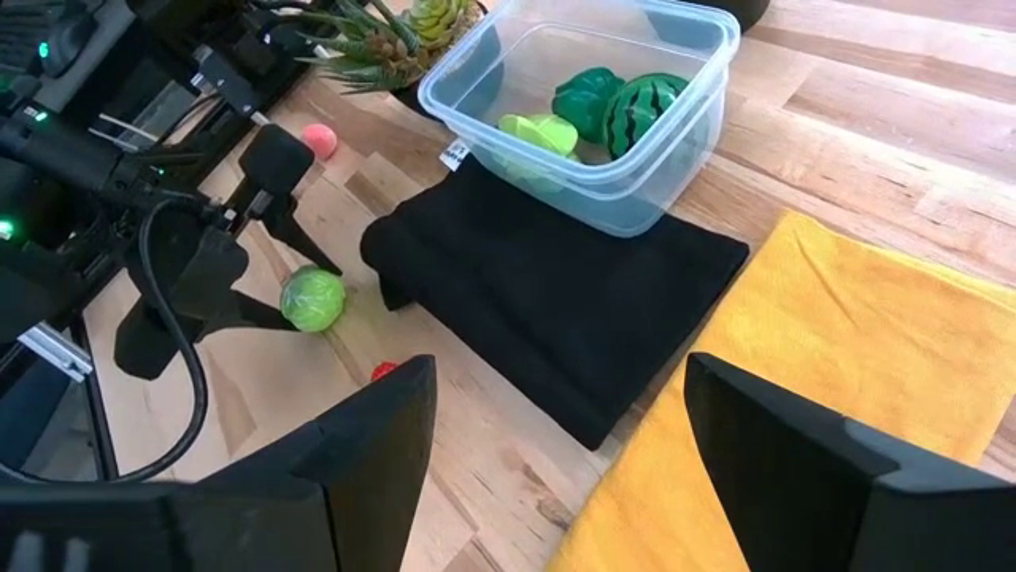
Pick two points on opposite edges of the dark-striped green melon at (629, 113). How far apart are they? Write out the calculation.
Actual size ≈ 5.2 cm
Edges: (604, 142), (666, 74)
Size in the image = √((666 − 604)² + (142 − 74)²) = 92 px
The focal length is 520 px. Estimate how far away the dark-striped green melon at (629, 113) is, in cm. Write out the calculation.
Depth = focal length × actual size / size in the image = 520 × 5.2 / 92 = 29.4 cm
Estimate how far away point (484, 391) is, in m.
0.326
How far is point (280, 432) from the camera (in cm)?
38.4
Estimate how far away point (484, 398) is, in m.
0.325
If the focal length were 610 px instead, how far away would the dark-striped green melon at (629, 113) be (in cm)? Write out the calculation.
Depth = focal length × actual size / size in the image = 610 × 5.2 / 92 = 34.5 cm
